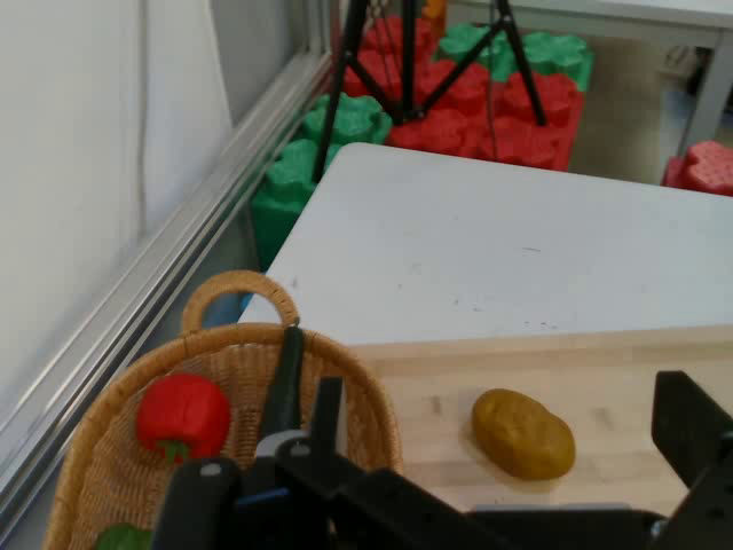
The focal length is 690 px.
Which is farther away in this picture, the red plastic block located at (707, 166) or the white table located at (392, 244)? I'd go with the red plastic block.
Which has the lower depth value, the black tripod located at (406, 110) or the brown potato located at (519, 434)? The brown potato.
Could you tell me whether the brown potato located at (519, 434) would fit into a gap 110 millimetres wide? yes
